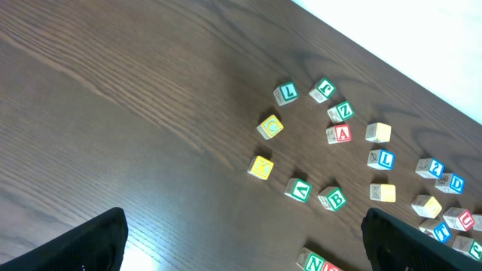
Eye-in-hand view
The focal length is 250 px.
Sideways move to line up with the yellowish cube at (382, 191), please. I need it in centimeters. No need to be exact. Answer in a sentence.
Relative to the jaws, the side-to-side position of the yellowish cube at (382, 191) is 25cm right.

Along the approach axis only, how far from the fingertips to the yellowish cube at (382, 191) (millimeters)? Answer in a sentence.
Looking down the gripper's axis, the fingertips are behind the yellowish cube at (382, 191) by 275mm.

